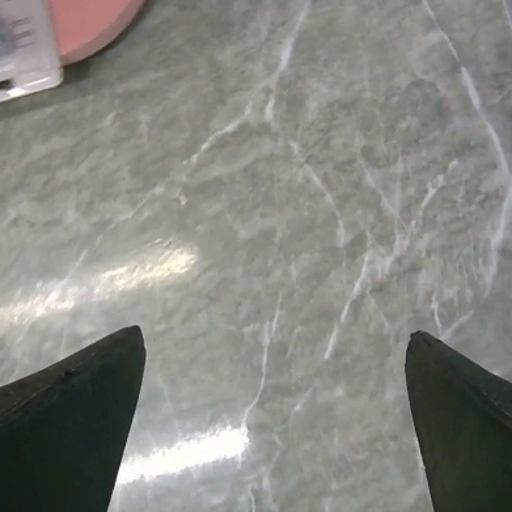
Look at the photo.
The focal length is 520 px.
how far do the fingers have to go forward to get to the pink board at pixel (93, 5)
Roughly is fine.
Around 294 mm forward.

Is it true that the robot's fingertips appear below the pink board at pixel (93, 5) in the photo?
Yes.

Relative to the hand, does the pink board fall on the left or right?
Left, I think.

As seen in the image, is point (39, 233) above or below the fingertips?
In the image, point (39, 233) is above the fingertips.

